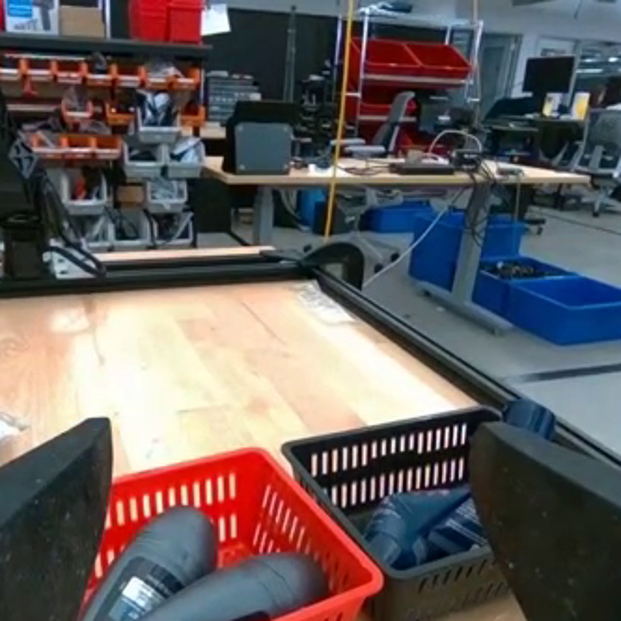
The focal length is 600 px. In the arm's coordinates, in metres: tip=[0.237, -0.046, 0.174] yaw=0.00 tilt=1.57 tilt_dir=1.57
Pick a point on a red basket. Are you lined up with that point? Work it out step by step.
Red basket: at (235, 483)
Where the gripper would land if lowered straight down: below the picture
Offset right in the picture ≈ -0.004 m
Offset up in the picture ≈ 0.181 m
Picture right, in the arm's axes = (cos(yaw), sin(yaw)) = (cos(0.00), sin(0.00)) = (1.000, 0.000)
Picture up, in the arm's axes = (-sin(yaw), cos(yaw)) = (0.000, 1.000)
Move = offset right * picture right + offset up * picture up = -0.004 * (1.000, 0.000) + 0.181 * (0.000, 1.000) = (-0.004, 0.181) m
Target = tip + move = (0.237, -0.046) + (-0.004, 0.181) = (0.233, 0.135) m
Length of the move = sqrt((-0.004)^2 + 0.181^2) = 0.181 m
Lined up (within 0.02 m)? 0.181 >= 0.02, so no
